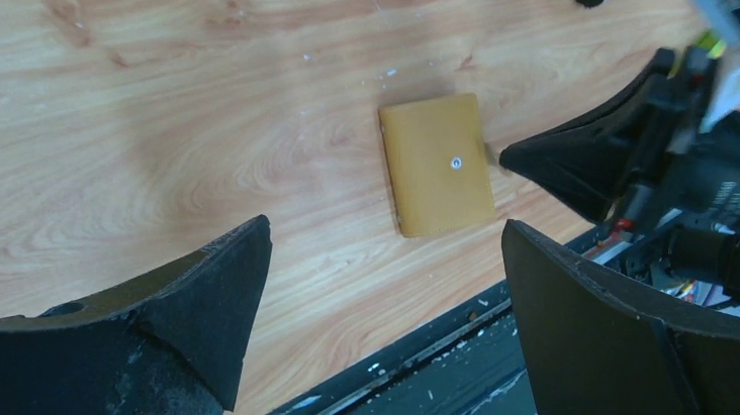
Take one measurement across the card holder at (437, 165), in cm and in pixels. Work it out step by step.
Physical size ≈ 10.4 cm
Edges: (430, 99), (454, 230)
Size in pixels = √((454 - 430)² + (230 - 99)²) = 133 px
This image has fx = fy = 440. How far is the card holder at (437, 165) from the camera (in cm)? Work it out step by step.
Distance from the camera = focal length × physical size / size in pixels = 440 × 10.4 / 133 = 34.4 cm
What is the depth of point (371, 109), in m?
0.34
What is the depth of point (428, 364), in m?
0.38
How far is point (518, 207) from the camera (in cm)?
42.0
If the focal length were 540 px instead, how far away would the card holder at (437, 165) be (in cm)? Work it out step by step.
Distance from the camera = focal length × physical size / size in pixels = 540 × 10.4 / 133 = 42.2 cm
